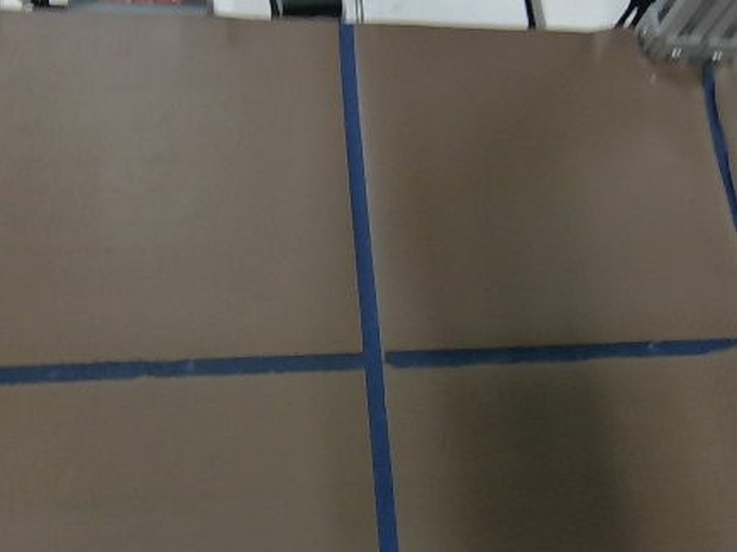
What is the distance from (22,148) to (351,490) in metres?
0.258

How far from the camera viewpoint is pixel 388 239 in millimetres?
447

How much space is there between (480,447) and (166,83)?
27.4 cm

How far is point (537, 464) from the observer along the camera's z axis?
413mm

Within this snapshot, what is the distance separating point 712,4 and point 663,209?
0.136 meters

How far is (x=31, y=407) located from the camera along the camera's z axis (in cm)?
39.6

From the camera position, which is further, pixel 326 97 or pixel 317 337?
pixel 326 97

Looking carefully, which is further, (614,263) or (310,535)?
(614,263)

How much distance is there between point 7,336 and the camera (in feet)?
1.333

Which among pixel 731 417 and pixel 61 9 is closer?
pixel 731 417

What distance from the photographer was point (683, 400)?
1.422ft

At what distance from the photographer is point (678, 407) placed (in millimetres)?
432

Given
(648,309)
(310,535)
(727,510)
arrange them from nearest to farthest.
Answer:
(310,535) < (727,510) < (648,309)

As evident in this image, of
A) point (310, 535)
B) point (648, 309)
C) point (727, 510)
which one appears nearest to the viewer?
point (310, 535)

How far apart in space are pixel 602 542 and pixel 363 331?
0.553ft

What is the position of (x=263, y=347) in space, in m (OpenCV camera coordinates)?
(-0.056, 0.038, 0.418)

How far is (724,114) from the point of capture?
1.647 ft

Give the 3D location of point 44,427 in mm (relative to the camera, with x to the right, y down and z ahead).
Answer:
(-159, 75, 393)

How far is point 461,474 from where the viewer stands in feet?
1.333

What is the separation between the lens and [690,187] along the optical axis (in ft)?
1.579

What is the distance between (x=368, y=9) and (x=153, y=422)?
0.339m

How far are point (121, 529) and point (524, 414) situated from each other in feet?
0.699

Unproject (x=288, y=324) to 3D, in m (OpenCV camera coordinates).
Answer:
(-0.043, 0.026, 0.424)
